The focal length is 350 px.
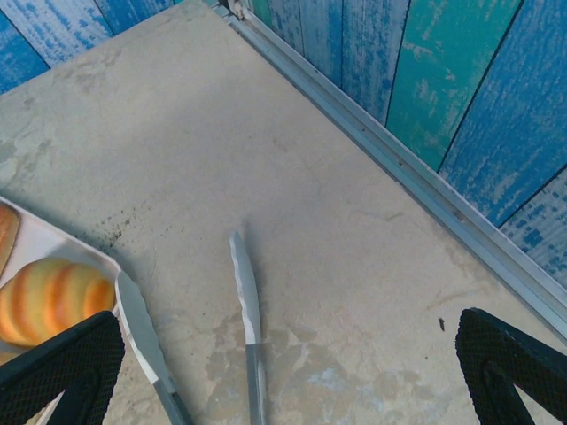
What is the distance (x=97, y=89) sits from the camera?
41.4cm

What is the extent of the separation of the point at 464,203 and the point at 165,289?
0.975 ft

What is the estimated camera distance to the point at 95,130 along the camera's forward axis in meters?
0.385

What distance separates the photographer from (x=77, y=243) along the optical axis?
0.316 metres

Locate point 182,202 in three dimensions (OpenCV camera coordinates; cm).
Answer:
(-9.7, -0.8, 33.3)

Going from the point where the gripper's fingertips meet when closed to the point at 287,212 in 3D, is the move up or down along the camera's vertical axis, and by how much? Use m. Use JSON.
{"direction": "up", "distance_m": 0.030}

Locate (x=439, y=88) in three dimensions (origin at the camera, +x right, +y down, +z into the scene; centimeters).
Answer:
(13.3, -10.3, 29.3)

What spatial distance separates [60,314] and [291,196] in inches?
8.19

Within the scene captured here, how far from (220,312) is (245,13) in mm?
408

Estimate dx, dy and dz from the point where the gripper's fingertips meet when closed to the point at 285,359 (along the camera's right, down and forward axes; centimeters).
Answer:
(0.0, 8.1, 16.8)

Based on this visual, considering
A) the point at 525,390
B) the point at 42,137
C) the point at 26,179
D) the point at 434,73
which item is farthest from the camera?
the point at 42,137

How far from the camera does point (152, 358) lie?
10.23 inches

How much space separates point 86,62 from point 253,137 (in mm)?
260

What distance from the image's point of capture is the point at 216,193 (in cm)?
33.4

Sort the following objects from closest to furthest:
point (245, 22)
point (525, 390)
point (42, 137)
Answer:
point (525, 390), point (42, 137), point (245, 22)

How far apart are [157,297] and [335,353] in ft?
0.505

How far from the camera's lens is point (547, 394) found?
0.208 ft

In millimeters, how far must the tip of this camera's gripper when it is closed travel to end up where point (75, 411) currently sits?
54

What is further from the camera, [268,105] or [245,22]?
[245,22]

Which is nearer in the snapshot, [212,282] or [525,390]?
[525,390]

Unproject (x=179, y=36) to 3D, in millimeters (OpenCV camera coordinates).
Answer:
(-134, -223, 442)

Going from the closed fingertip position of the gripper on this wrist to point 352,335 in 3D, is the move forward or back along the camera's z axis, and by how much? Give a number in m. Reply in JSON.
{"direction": "forward", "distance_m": 0.171}

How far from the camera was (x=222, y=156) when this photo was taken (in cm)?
35.2

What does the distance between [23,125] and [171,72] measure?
18.2cm

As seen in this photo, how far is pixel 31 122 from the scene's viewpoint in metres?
0.400

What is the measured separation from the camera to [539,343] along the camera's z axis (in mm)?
71

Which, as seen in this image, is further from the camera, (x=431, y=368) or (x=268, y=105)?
(x=268, y=105)
